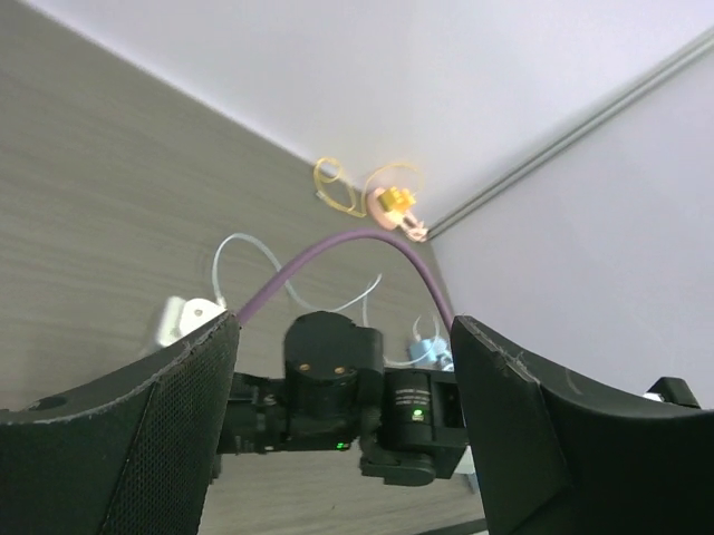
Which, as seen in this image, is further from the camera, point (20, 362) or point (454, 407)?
point (20, 362)

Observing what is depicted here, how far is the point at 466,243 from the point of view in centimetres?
115.5

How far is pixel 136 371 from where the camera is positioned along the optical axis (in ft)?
0.309

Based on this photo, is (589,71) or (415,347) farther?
(589,71)

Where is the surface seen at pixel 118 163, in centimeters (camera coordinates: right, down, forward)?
(-30.9, -13.8, 56.0)

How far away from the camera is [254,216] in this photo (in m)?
0.703

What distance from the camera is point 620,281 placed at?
87.0 cm

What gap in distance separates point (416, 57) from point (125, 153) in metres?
0.513

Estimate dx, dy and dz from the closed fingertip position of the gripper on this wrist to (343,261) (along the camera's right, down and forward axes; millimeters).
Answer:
(-25, -34, 671)

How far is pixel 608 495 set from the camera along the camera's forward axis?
6.3 centimetres

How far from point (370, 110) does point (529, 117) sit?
36.8 cm

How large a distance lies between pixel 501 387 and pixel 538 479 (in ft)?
0.074

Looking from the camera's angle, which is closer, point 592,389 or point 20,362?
point 592,389

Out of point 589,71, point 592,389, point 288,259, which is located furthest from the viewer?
point 589,71

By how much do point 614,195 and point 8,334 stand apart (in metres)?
1.034

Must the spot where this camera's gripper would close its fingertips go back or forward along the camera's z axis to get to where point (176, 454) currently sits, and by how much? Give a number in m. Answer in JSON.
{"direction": "back", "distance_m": 0.053}

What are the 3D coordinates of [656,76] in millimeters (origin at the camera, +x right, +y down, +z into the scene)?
(629, -408, 912)

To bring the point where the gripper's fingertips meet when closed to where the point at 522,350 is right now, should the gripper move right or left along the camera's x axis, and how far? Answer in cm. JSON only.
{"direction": "right", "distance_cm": 4.5}

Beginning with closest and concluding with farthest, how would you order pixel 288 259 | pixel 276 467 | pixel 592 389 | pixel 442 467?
pixel 592 389 → pixel 442 467 → pixel 276 467 → pixel 288 259

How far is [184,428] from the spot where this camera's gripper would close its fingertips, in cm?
6.4

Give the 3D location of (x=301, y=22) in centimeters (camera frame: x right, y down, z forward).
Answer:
(-8.9, -39.1, 68.7)

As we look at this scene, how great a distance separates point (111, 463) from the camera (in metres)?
0.069

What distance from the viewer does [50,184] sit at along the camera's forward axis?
1.568ft

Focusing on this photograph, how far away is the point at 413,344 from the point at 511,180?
1.762 feet

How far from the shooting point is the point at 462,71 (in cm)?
82.5

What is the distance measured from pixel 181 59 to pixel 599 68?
0.802m

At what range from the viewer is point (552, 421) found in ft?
0.253
